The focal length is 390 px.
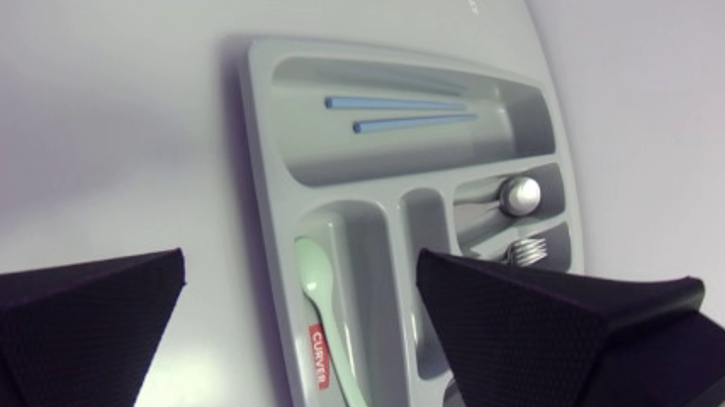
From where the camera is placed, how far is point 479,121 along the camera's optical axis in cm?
38.9

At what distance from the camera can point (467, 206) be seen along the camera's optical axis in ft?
1.113

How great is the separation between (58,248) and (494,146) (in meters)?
0.399

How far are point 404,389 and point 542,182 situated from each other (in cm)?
29.1

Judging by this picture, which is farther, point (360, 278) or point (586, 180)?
point (586, 180)

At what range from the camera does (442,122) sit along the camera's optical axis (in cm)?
34.0

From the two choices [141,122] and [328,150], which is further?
[328,150]

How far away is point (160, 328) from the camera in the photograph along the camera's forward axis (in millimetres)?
84

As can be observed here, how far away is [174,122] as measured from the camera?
0.179m

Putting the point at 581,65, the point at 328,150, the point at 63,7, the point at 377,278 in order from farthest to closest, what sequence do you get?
the point at 581,65, the point at 328,150, the point at 377,278, the point at 63,7

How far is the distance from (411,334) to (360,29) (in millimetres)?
227

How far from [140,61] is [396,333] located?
0.209 meters

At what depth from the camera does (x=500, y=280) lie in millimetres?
70

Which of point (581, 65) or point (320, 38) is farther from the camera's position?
point (581, 65)

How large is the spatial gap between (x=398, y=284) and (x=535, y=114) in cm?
29.7

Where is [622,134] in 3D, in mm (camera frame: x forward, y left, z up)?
(560, -462, 103)

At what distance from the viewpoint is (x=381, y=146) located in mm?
280

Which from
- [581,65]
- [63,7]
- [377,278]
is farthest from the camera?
[581,65]

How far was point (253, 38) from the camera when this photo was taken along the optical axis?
217mm

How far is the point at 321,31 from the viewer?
0.840 ft

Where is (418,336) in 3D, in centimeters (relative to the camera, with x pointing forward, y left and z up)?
(26.5, -4.2, -9.6)

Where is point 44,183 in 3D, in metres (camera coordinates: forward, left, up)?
(0.132, 0.143, 0.005)

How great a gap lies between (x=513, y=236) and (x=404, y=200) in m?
0.160
